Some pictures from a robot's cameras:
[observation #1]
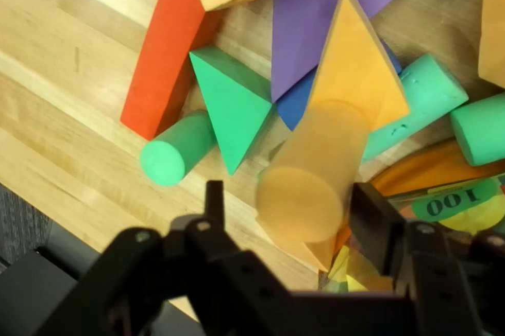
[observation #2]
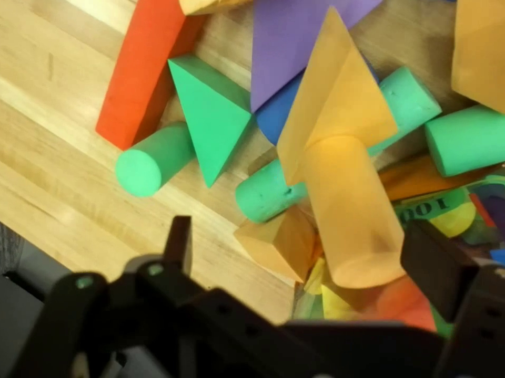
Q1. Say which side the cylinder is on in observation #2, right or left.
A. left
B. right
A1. A.

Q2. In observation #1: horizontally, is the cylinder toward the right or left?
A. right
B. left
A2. B.

